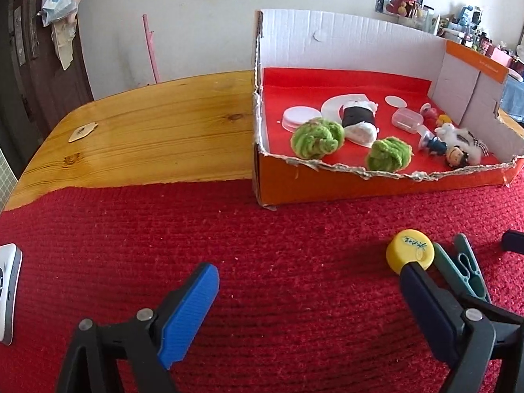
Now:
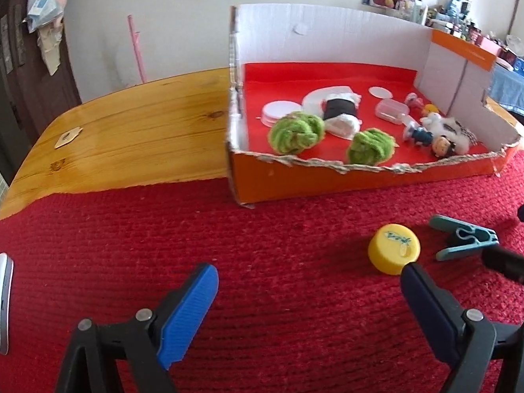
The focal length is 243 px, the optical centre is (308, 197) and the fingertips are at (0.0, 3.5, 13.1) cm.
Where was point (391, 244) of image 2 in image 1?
[408, 248]
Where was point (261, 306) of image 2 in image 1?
[283, 305]
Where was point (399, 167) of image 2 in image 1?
[418, 175]
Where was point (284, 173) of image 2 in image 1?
[309, 177]
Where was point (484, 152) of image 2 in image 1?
[496, 162]
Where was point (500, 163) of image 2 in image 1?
[510, 173]
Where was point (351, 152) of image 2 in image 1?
[370, 159]
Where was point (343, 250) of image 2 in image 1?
[362, 253]
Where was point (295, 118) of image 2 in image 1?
[318, 124]
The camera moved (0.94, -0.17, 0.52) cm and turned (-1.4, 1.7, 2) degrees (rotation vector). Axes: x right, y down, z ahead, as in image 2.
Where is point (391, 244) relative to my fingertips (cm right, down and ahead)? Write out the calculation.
Match in image 1: (408, 248)
Lens distortion: too large to triangulate
Depth by eye ≈ 13.7 cm
Right of the camera ≈ 4.9 cm
Down from the camera ≈ 2.8 cm
From the fingertips = (right, down, depth) − fingertips = (4.9, 2.8, 13.7) − (0.0, 3.5, 13.1) = (4.9, -0.7, 0.6) cm
Between the fingers? maybe
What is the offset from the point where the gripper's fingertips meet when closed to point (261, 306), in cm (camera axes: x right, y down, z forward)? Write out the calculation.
Match in image 1: (283, 305)
Lens distortion: small
Without the rotation = (283, 305) rotated by (1.4, -1.7, -2) degrees = (280, 299)
Disparity in x = 280 − 261 = 19 px
Pixels from centre = 280 − 308 = -28 px
Depth = (focal length × move right − pixels from centre × move ahead) / disparity = (243 × 0.94 − (-28) × 0.52) / 19 = (228.42 − (-14.56)) / 19 = 242.98 / 19 = 12.8 cm
Right of the camera ≈ -2.7 cm
Down from the camera ≈ 6.3 cm
From the fingertips = (right, down, depth) − fingertips = (-2.7, 6.3, 12.8) − (0.0, 3.5, 13.1) = (-2.7, 2.8, -0.3) cm
Between the fingers? no
